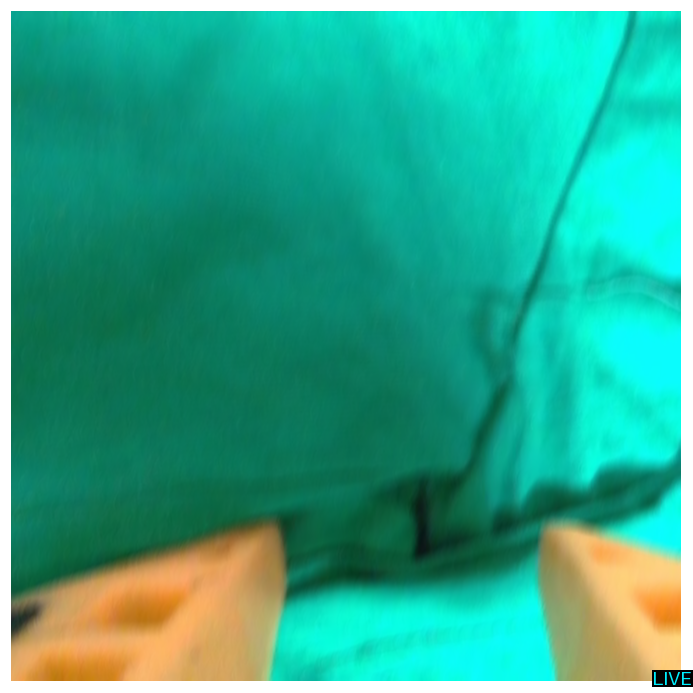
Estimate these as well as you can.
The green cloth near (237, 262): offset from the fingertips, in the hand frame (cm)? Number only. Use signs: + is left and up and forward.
(3.0, 4.3, 2.3)
